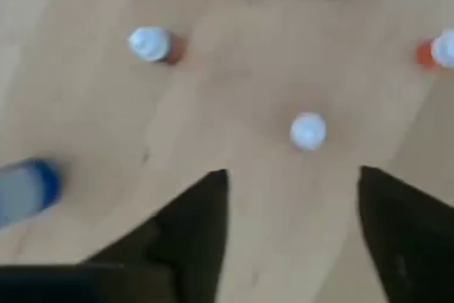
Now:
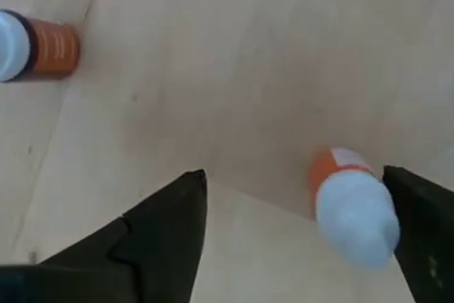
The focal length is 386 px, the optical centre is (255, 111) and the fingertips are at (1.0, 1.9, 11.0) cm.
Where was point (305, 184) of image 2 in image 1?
[287, 126]
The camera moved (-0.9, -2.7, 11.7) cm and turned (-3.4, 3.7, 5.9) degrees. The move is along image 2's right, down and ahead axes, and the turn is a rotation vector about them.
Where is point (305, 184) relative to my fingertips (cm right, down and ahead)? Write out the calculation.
Match in image 1: (287, 126)
Lens distortion: small
With the camera's turn undone = (287, 126) rotated by (3.4, -3.7, -5.9) degrees = (262, 101)
Disparity in y = 101 - 184 = -83 px
Pixels from centre = 101 - 111 = -10 px
Depth = (focal length * move down - pixels from centre * move ahead) / disparity = (386 * (-2.7) - (-10) * 11.7) / (-83) = (-1042.2 - (-117)) / (-83) = -925.2 / (-83) = 11.1 cm
Right of the camera = (x - centre x) * depth / focal length = (305 - 255) * 11.1 / 386 = 1.4 cm
Down from the camera = (y - centre y) * depth / focal length = (184 - 111) * 11.1 / 386 = 2.1 cm
From the fingertips = (right, down, depth) - fingertips = (1.4, 2.1, 11.1) - (1.0, 1.9, 11.0) = (0.4, 0.2, 0.1) cm
Is that point where the fingertips would close? yes
